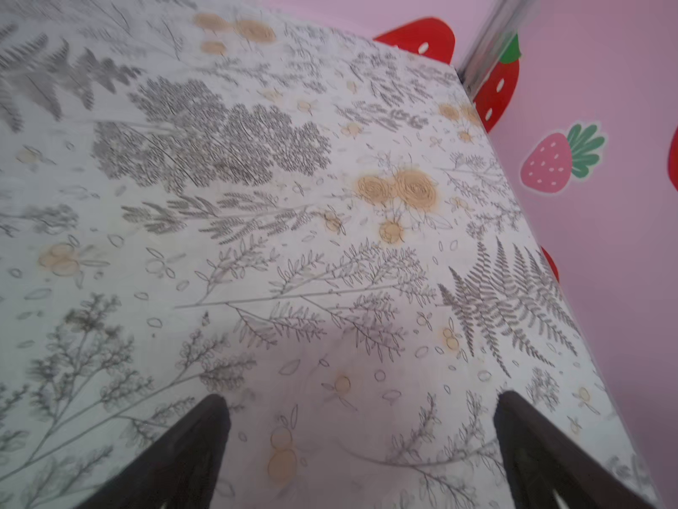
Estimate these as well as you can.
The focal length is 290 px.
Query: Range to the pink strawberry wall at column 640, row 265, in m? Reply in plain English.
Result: The camera depth at the pink strawberry wall at column 640, row 265 is 0.226 m.
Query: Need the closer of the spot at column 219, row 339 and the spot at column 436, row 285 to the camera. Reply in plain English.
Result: Out of the spot at column 219, row 339 and the spot at column 436, row 285, closest to the camera is the spot at column 219, row 339.
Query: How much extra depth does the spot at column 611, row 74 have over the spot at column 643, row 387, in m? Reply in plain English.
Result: The offset in depth of the spot at column 611, row 74 relative to the spot at column 643, row 387 is 0.040 m.
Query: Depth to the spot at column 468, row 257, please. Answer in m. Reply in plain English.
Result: Along the camera's viewing axis, the spot at column 468, row 257 is 0.228 m out.
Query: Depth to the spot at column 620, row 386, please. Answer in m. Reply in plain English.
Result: The spot at column 620, row 386 has a depth from the camera of 0.225 m.
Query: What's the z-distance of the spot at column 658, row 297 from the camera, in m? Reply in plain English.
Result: From where the picture was taken, the spot at column 658, row 297 is about 0.214 m away.
